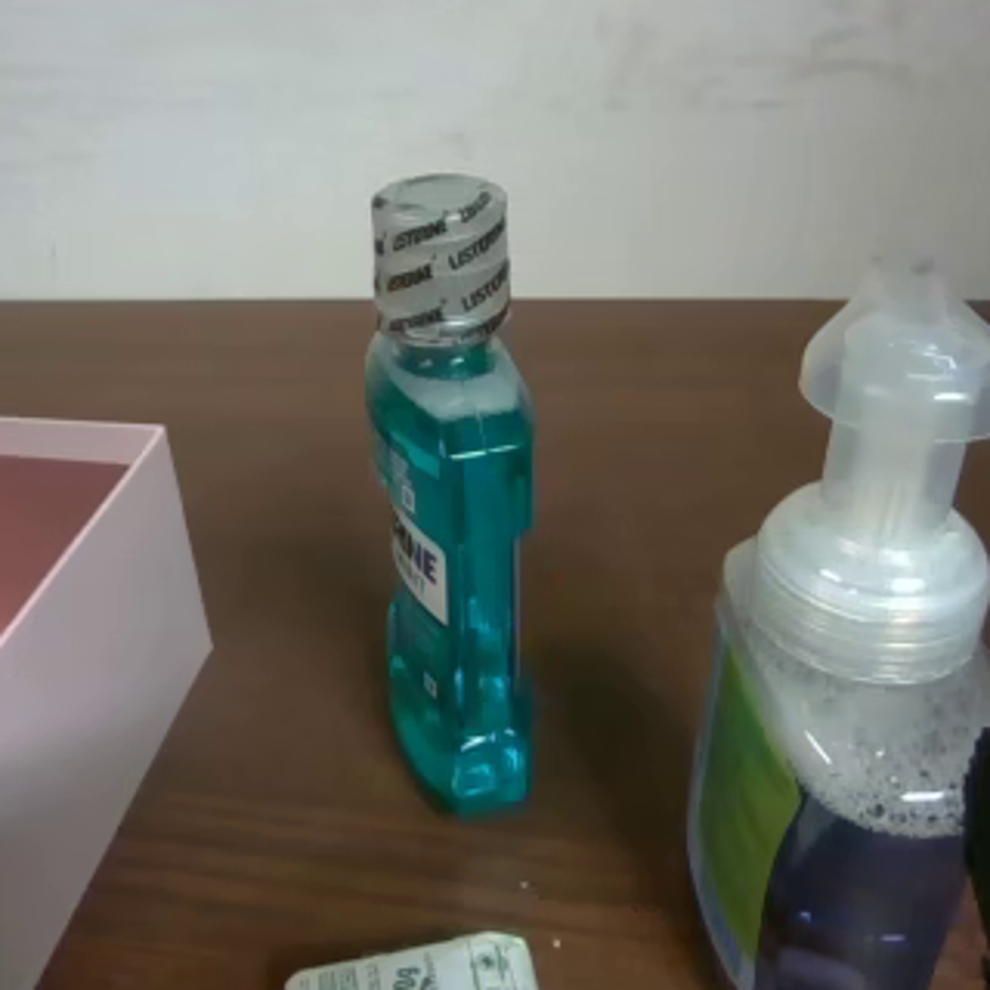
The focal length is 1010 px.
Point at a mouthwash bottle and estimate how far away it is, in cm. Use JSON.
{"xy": [447, 385], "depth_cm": 23.1}
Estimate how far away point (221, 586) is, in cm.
39.4
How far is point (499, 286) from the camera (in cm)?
23.3
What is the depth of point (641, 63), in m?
0.546
